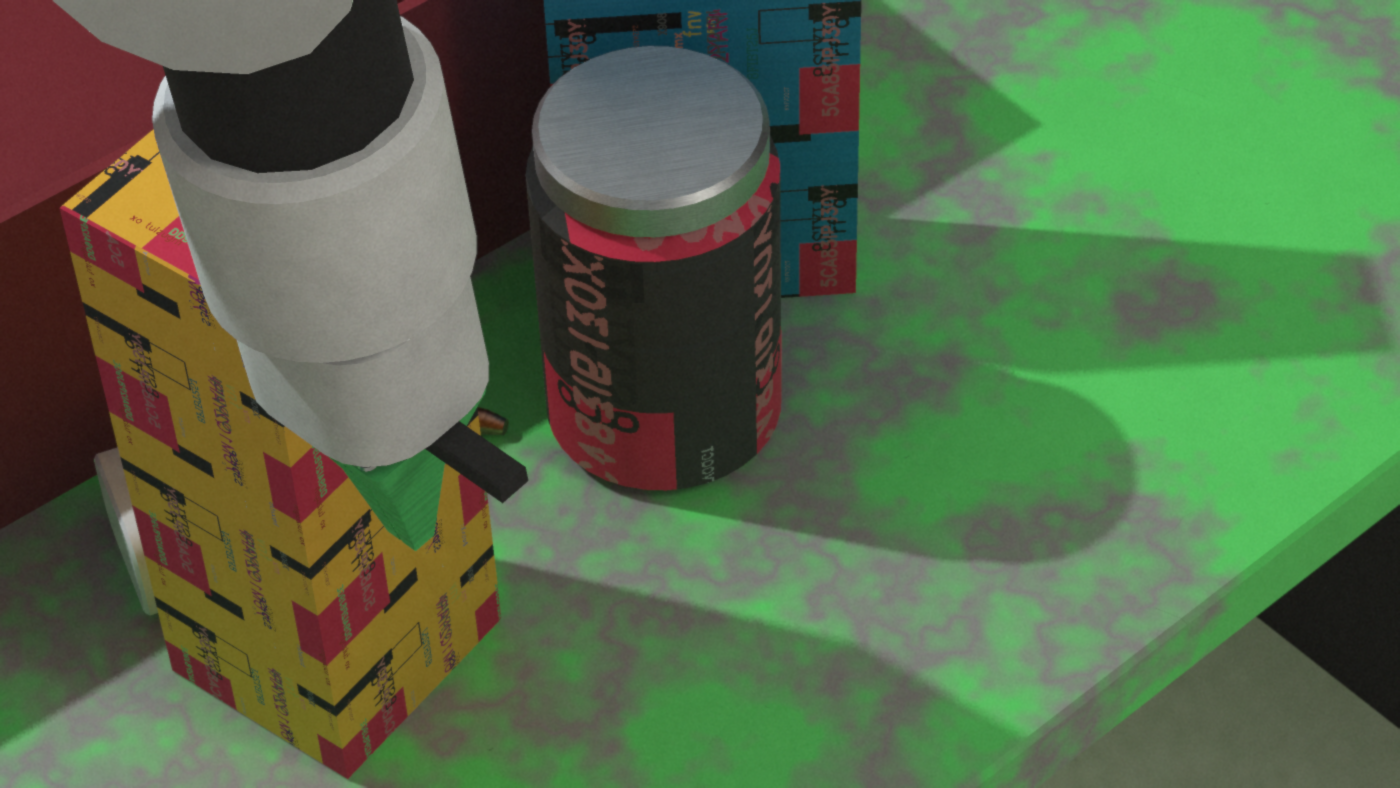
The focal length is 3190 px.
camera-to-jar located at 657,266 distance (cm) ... 93
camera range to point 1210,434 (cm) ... 102
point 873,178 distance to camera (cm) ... 110
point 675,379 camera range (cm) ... 96
